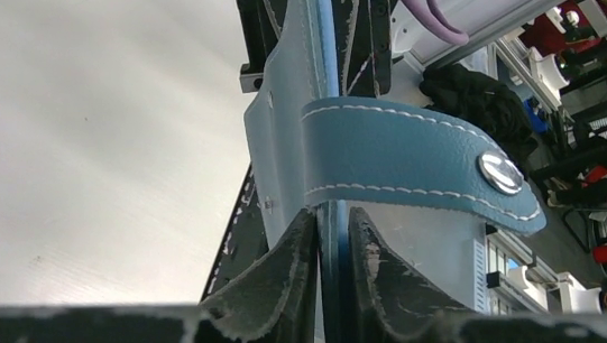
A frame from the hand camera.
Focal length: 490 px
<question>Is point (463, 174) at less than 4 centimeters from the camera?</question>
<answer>No.</answer>
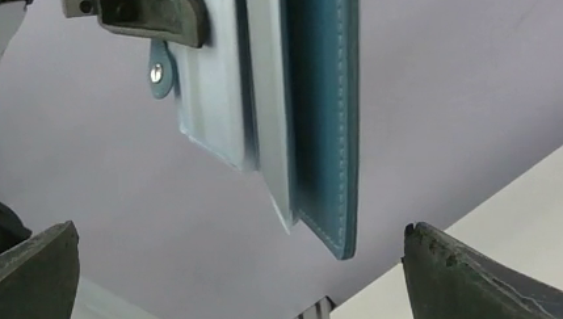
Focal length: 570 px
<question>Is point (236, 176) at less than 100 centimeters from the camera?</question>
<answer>Yes.</answer>
